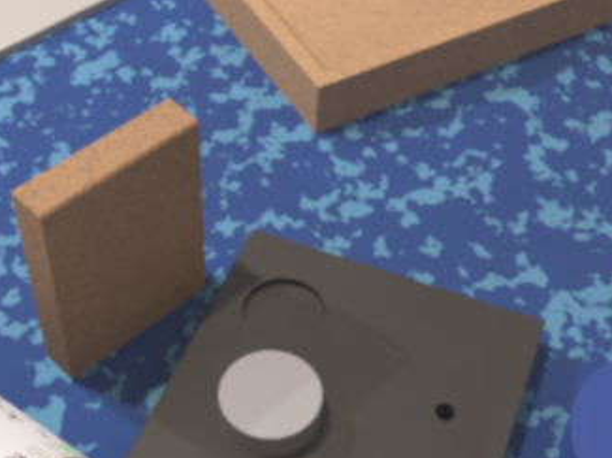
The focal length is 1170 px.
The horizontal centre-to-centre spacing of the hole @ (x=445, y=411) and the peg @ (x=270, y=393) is 5.4 cm.
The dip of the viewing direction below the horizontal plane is 49 deg.
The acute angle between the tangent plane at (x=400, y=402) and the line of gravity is 90 deg.
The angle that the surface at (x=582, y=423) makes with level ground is 1 deg.
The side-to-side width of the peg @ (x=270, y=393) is 3.1 cm.
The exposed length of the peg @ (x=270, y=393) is 1.1 cm.
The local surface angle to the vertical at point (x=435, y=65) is 0 deg.
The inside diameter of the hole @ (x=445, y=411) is 0.7 cm.
